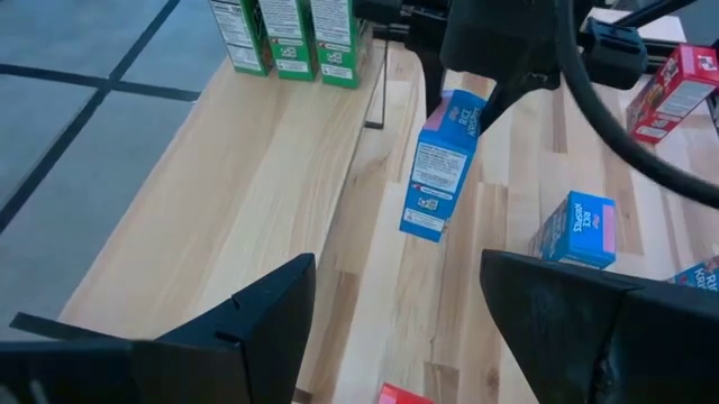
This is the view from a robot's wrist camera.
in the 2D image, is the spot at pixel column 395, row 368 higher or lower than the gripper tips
lower
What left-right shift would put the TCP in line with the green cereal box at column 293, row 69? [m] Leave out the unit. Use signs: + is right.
-0.091
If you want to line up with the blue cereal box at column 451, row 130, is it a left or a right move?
right
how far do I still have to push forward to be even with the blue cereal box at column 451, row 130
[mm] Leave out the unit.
180
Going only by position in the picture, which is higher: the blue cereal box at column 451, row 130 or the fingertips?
the blue cereal box at column 451, row 130
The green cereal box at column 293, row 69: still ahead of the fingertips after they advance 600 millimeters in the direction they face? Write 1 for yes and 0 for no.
0
